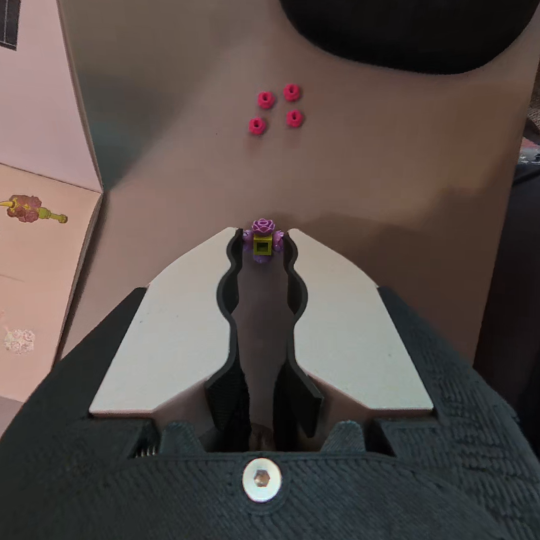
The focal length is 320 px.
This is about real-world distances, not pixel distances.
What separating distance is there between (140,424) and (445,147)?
0.170 m

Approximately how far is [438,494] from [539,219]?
19.7cm

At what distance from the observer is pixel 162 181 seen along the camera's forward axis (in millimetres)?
148

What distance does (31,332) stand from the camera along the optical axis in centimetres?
14.5

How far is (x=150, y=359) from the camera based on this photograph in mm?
74

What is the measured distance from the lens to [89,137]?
121 millimetres

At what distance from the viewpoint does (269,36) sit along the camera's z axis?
5.83 inches

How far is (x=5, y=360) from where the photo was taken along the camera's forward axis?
145mm

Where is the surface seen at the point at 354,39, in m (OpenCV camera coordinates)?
(0.037, -0.103, 0.141)

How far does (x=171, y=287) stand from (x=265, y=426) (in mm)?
97

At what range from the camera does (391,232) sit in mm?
157

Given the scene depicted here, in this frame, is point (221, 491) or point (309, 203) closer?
point (221, 491)

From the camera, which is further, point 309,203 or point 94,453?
point 309,203

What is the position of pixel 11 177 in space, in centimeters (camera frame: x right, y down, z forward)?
(-11.4, -4.1, 14.0)

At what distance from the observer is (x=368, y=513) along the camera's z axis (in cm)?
4.7

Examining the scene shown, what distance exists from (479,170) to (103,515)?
18.8cm

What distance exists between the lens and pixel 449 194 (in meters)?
0.158

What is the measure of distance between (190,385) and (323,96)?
142 millimetres

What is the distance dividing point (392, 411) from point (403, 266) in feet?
0.351

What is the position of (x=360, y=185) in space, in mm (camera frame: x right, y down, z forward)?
(43, -42, 155)
